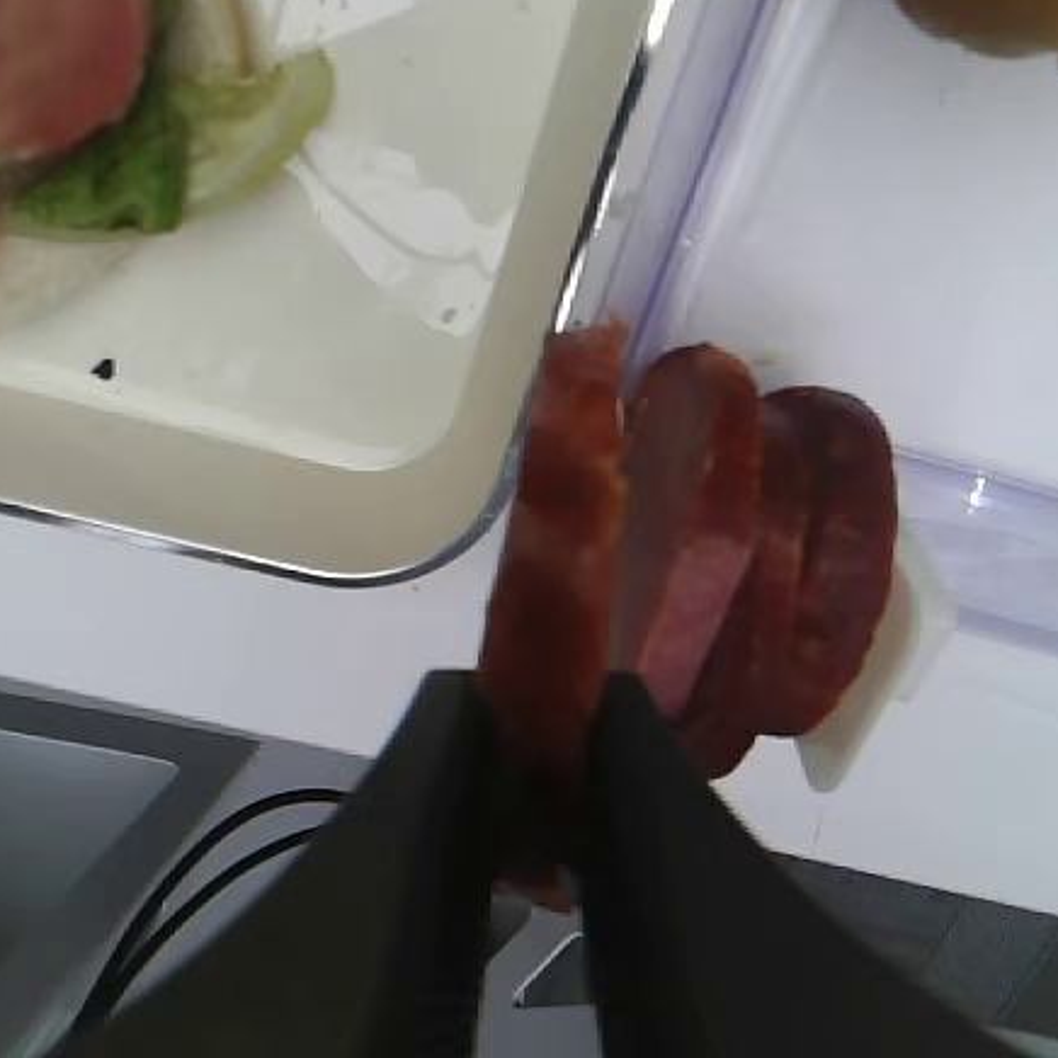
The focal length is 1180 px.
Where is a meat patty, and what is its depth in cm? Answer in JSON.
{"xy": [695, 438], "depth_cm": 17.6}
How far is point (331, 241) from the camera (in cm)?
20.8
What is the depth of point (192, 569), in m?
0.242
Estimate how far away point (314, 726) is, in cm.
26.2
